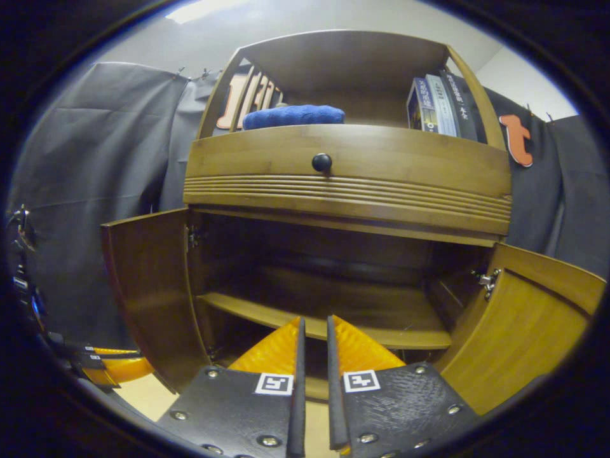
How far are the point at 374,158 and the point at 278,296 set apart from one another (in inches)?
13.15

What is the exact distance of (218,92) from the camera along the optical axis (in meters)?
0.317

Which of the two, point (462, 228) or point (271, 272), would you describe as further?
point (271, 272)

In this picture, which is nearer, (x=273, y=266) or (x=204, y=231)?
(x=204, y=231)

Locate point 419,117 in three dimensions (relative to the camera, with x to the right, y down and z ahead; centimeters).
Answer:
(23.7, -27.1, 32.0)

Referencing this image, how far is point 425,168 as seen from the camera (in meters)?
0.195

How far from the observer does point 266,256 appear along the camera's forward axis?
22.51 inches

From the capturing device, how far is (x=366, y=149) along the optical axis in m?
0.217

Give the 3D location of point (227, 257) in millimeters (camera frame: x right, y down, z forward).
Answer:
(-173, 71, 428)

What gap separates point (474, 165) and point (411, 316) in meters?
0.308

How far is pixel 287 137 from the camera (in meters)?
0.248

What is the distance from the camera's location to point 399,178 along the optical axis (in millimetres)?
205

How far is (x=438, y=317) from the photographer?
0.300 metres

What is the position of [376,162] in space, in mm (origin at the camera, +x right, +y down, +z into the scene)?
(82, -88, 213)

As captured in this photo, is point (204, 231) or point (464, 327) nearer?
point (464, 327)

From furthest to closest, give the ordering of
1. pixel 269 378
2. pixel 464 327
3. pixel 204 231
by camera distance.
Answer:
pixel 204 231 → pixel 464 327 → pixel 269 378

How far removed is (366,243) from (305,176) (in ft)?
1.069

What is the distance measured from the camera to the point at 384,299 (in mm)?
383

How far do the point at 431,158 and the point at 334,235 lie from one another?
36.0 cm

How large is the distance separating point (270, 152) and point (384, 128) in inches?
5.99

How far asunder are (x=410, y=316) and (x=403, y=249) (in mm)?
212

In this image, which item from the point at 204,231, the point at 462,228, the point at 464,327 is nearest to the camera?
the point at 462,228

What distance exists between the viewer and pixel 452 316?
261mm
